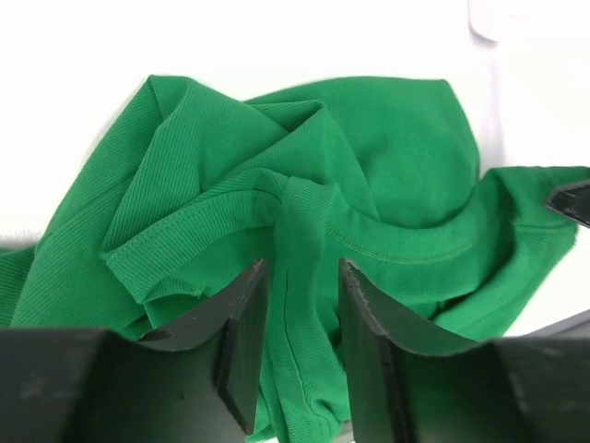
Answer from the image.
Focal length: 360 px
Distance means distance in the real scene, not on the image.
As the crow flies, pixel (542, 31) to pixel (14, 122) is 0.380 metres.
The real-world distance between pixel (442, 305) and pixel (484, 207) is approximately 0.072 metres.
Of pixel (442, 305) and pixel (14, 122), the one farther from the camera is pixel (442, 305).
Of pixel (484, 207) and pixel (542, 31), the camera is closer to pixel (484, 207).
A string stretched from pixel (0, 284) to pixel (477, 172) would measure 0.282 metres.
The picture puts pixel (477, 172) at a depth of 0.251 metres.
